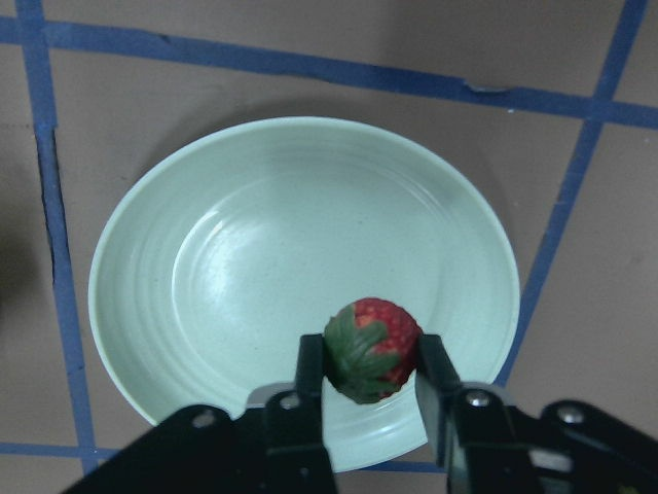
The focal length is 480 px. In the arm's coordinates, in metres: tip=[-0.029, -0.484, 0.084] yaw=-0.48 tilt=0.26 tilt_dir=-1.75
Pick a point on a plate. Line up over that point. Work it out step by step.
Plate: pixel (257, 226)
Going straight down, the gripper lands at: (371, 362)
Offset right in the picture ≈ -0.043 m
Offset up in the picture ≈ 0.017 m
Picture right, in the arm's axes = (cos(yaw), sin(yaw)) = (cos(-0.48), sin(-0.48)) = (0.887, -0.462)
Picture up, in the arm's axes = (-sin(yaw), cos(yaw)) = (0.462, 0.887)
Move = offset right · picture right + offset up · picture up = -0.043 · (0.887, -0.462) + 0.017 · (0.462, 0.887) = (-0.030, 0.035) m
Goal = tip + move = (-0.029, -0.484) + (-0.030, 0.035) = (-0.059, -0.449) m
Length of the move = √((-0.030)² + 0.035²) = 0.046 m
Lined up already (within 0.02 m)? 0.046 ≥ 0.02, so no
